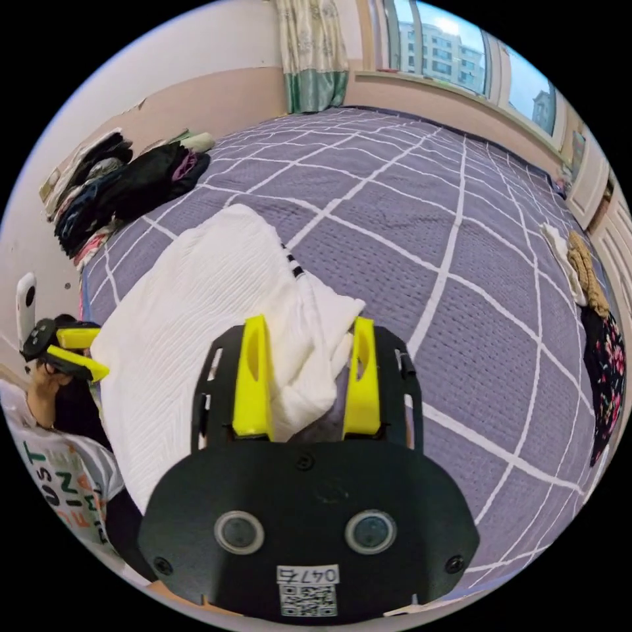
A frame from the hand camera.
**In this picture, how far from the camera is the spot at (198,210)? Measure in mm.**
316 millimetres

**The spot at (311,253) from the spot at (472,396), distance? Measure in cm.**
25.9 centimetres

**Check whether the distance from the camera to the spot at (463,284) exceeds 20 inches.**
no

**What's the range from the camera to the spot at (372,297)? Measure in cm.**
20.3 centimetres

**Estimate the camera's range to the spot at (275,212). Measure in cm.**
27.6 centimetres

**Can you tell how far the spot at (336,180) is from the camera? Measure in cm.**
31.8 centimetres

